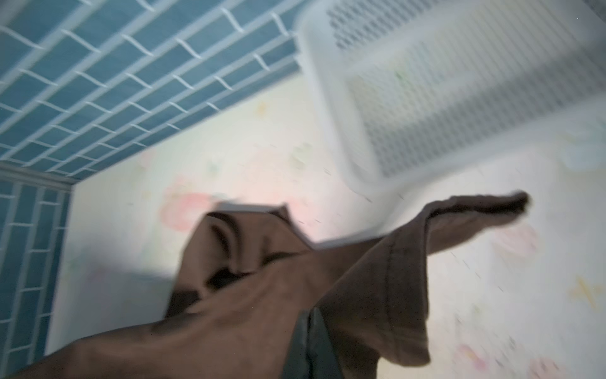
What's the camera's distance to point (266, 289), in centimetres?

Roughly 32.0 centimetres from the viewpoint.

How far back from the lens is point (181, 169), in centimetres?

It's roughly 52.0 centimetres from the lens.

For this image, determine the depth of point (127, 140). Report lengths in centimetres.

56.6 centimetres.

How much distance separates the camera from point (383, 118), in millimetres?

The depth is 344 millimetres.

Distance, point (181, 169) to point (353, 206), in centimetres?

I get 43.2 centimetres.

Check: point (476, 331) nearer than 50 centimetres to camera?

Yes.

